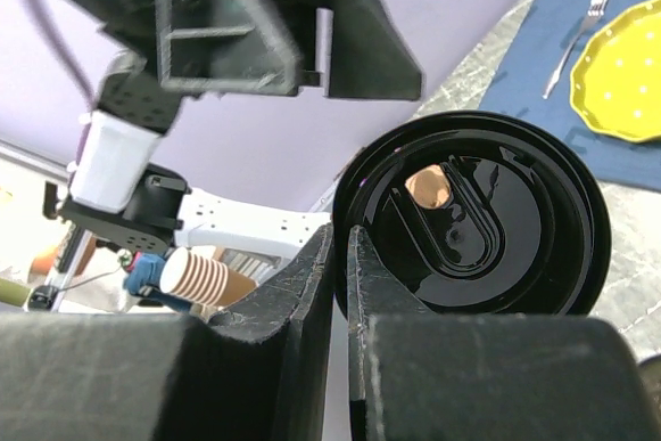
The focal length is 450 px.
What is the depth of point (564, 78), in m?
0.612
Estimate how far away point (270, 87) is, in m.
0.172
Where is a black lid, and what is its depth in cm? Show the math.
Location: (517, 243)
Edges: (333, 212), (606, 212)
Apparent size = 606 - 333 = 273 px
Real size ≈ 8.5 cm
Distance from the camera = focal length · real size / apparent size = 450 · 8.5 / 273 = 14.0 cm
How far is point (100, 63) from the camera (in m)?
0.715
